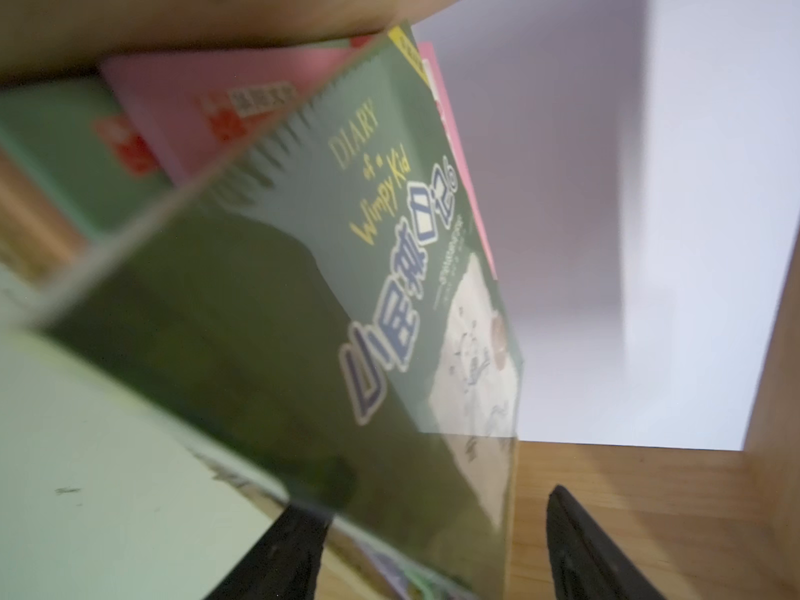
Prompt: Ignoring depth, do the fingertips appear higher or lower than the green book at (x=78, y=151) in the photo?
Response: lower

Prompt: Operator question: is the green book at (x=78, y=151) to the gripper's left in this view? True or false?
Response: true

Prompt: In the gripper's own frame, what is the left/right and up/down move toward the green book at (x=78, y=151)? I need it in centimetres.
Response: 7.0cm left; 8.4cm up

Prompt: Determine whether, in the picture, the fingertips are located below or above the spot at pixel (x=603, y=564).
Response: above

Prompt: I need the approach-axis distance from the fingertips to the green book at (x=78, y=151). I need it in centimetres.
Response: around 1.0cm

